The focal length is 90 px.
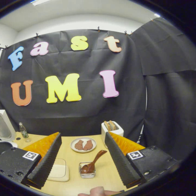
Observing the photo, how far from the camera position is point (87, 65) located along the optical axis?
88.3 centimetres

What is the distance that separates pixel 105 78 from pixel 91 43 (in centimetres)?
55.2

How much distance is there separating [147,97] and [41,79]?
4.026 feet

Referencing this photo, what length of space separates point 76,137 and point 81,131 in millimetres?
151

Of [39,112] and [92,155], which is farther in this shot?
[39,112]

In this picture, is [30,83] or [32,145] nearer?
[32,145]

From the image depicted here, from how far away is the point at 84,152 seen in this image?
495mm

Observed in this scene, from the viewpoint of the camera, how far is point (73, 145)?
0.56m

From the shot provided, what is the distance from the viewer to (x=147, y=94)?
0.97 meters

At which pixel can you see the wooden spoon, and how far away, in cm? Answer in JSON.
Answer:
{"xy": [92, 164], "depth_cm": 28.5}

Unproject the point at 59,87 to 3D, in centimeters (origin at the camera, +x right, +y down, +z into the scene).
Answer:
(-38.3, -11.8, 83.1)

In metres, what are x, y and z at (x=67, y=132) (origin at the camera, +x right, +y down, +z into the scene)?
(-0.314, 0.415, 0.824)

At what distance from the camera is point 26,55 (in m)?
0.66

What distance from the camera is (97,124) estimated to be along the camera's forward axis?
34.81 inches

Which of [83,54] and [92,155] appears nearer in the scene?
[92,155]

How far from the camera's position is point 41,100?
2.521 feet

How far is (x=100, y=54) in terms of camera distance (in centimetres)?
89.9

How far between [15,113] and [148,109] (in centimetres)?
158.8
